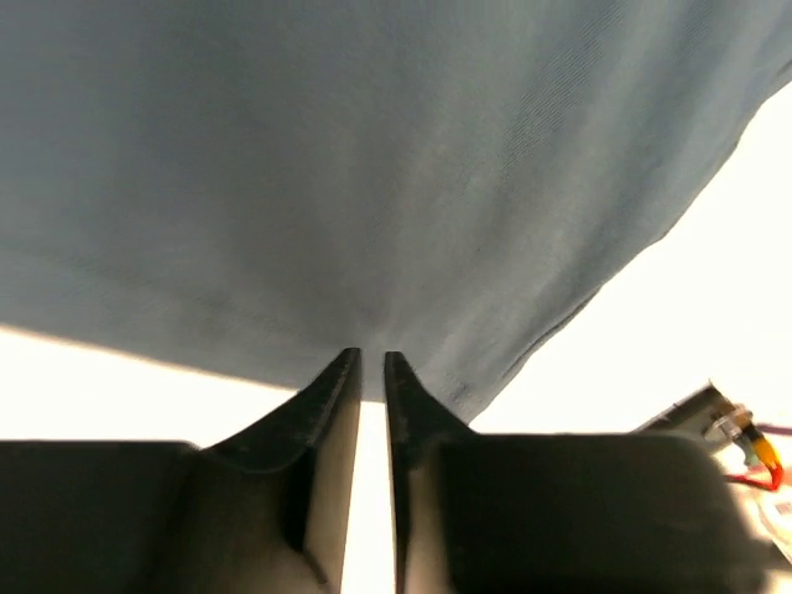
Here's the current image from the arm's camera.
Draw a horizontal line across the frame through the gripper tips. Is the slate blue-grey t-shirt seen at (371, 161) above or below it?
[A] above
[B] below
A
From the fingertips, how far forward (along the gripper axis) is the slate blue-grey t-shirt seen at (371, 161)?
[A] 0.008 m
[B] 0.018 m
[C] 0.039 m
B
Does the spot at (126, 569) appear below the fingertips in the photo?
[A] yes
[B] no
A
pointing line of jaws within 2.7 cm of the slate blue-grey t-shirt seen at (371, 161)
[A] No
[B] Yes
A
